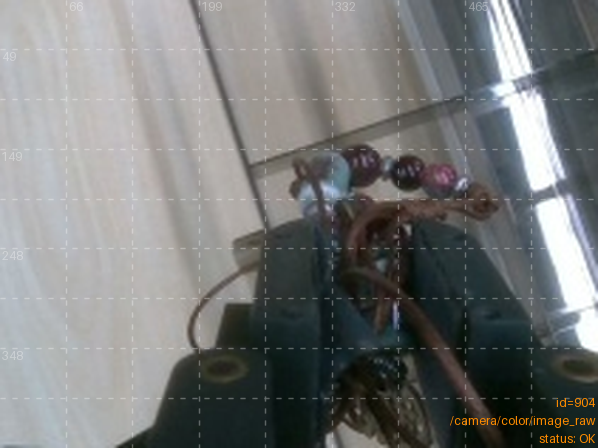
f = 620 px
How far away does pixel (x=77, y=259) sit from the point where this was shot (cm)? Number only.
24.2
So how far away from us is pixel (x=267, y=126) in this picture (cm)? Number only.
25.6
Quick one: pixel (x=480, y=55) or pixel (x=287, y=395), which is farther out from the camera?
pixel (x=480, y=55)
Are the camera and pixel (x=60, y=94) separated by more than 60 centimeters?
no
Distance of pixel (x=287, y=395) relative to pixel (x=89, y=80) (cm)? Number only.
20.9
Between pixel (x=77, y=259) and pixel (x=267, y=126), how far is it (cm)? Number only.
9.3
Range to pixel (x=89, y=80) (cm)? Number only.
25.2
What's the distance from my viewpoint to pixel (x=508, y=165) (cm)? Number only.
26.0
